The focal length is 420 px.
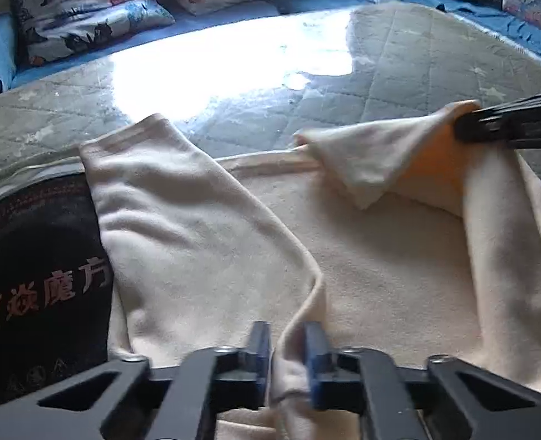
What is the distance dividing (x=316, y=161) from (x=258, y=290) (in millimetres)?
106

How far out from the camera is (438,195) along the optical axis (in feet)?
0.785

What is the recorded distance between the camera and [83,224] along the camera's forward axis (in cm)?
25.7

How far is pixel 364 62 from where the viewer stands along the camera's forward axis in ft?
1.360

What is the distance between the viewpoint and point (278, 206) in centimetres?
25.3

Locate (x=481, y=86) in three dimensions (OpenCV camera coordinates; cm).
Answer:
(22.2, -14.3, 38.2)

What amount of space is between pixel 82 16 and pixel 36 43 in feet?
0.699

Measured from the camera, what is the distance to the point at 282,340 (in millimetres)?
181

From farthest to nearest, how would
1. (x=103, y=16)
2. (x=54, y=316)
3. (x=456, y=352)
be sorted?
(x=103, y=16)
(x=54, y=316)
(x=456, y=352)

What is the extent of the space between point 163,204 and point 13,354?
0.133 m

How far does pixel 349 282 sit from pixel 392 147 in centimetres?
8.3

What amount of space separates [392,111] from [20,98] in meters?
0.406

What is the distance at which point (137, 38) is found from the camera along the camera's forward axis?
1.399 meters

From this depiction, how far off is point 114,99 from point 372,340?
0.328 meters

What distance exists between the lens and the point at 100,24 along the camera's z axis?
1372 millimetres

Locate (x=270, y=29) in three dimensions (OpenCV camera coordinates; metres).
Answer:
(-0.001, -0.246, 0.494)

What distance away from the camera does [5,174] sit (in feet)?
0.993

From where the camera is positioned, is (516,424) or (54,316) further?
(54,316)

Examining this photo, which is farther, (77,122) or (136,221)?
(77,122)

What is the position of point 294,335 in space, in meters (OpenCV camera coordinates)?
(0.010, 0.052, 0.181)

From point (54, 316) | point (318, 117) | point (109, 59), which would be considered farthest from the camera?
point (109, 59)

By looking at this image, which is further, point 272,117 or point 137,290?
point 272,117

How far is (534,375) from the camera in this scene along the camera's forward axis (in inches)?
5.63
